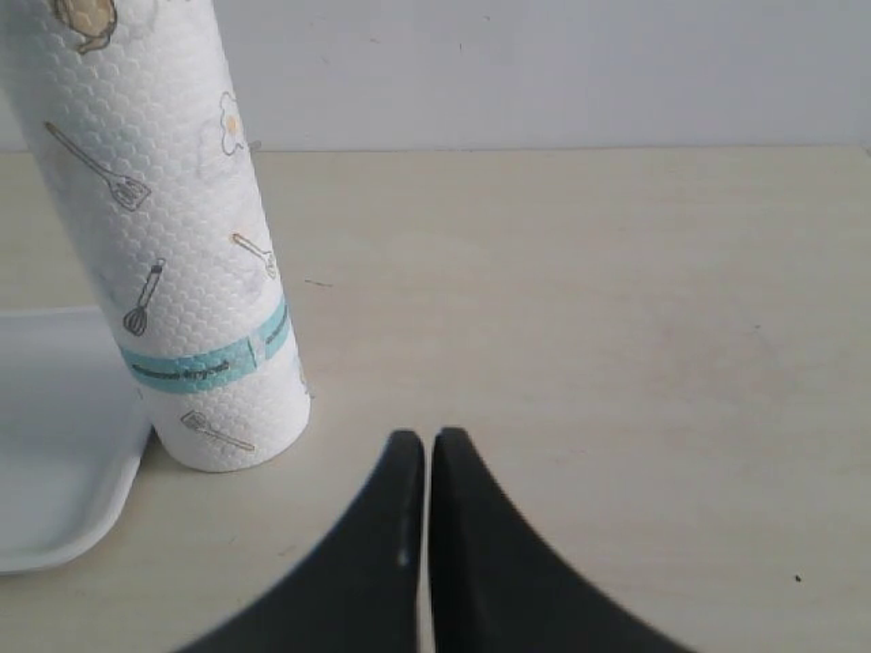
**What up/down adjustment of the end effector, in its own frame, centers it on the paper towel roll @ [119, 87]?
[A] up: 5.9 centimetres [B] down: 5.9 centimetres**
[A] up: 5.9 centimetres

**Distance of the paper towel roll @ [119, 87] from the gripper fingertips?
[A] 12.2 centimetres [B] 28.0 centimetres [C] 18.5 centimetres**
[C] 18.5 centimetres

